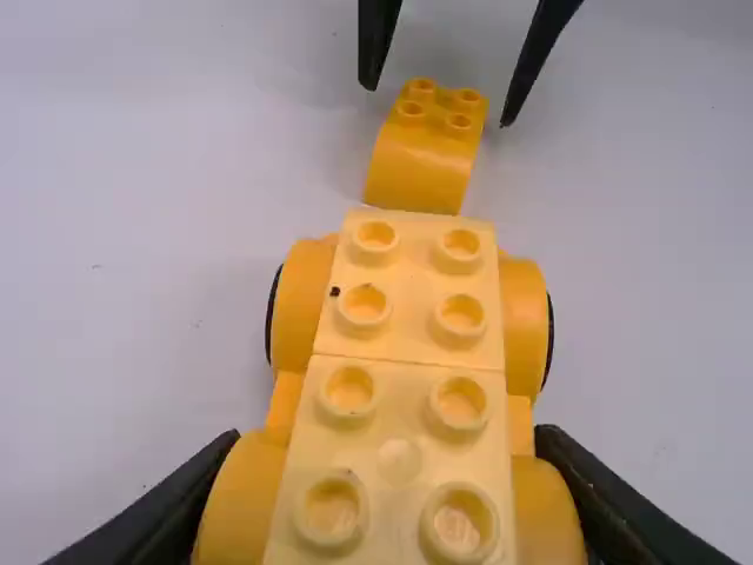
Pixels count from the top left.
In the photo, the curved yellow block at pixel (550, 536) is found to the right of the gripper.
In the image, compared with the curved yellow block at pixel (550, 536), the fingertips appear higher.
